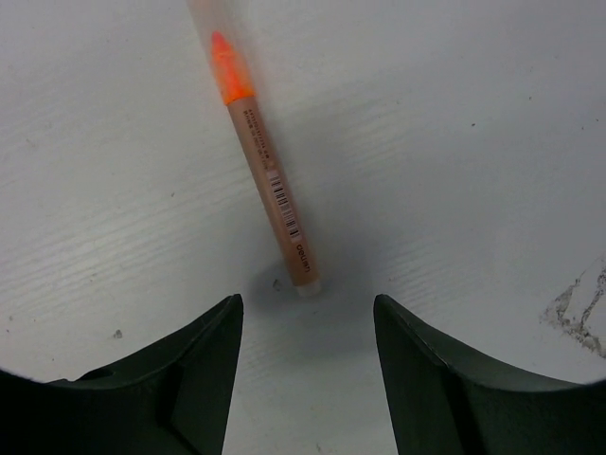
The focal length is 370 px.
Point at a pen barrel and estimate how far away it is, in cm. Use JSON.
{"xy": [270, 179], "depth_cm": 14.4}
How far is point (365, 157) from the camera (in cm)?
15.0
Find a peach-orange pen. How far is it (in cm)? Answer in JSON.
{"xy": [230, 70], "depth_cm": 13.9}
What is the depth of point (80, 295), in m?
0.161
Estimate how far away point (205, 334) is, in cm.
9.9
